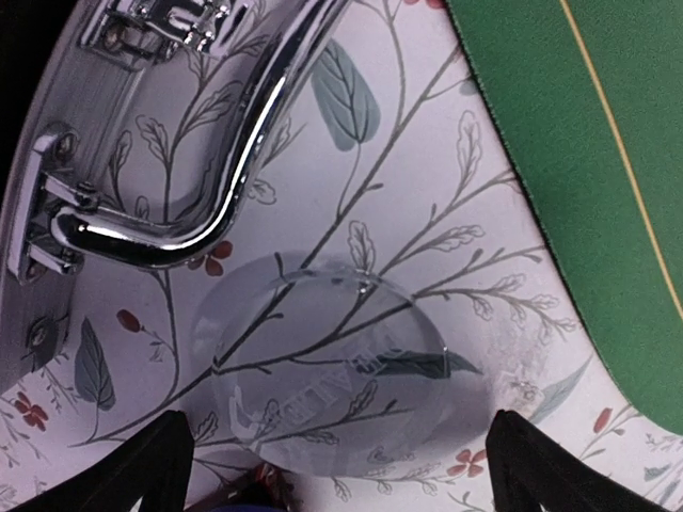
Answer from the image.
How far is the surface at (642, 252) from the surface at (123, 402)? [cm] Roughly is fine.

17 centimetres

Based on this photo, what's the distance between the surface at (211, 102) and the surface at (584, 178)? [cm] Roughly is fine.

10 centimetres

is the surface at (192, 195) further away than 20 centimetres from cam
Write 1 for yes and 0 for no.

0

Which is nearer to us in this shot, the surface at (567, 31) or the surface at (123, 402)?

the surface at (567, 31)

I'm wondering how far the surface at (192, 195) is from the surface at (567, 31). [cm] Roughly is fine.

11 centimetres

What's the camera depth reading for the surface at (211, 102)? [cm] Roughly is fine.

8 centimetres

